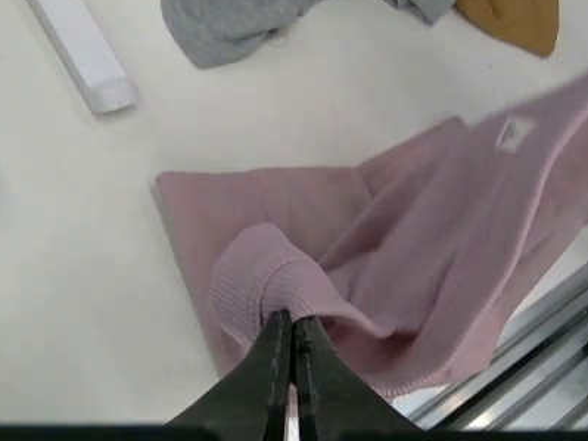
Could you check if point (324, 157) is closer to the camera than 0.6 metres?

yes

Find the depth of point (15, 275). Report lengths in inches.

That's 14.1 inches.

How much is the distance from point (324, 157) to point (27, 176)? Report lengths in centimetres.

It comes to 20.9 centimetres.

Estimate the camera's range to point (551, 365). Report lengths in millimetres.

It's 423 millimetres away.

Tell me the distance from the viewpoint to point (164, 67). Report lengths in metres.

Around 0.438 metres.

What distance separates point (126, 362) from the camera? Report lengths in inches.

13.9 inches.

